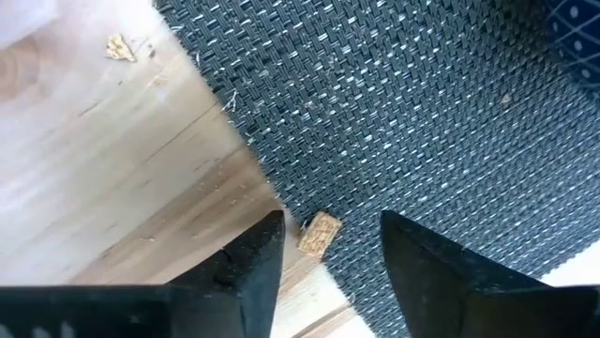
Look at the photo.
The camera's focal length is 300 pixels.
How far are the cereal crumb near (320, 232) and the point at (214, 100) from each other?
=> 66 millimetres
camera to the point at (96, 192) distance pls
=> 104 millimetres
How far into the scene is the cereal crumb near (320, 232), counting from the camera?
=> 126 millimetres
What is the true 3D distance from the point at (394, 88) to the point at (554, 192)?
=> 111 millimetres
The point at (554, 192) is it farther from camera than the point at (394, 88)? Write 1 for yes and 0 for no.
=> 1
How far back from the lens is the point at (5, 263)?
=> 106 millimetres
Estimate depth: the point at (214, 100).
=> 101 millimetres
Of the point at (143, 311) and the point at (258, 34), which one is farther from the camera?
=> The point at (258, 34)
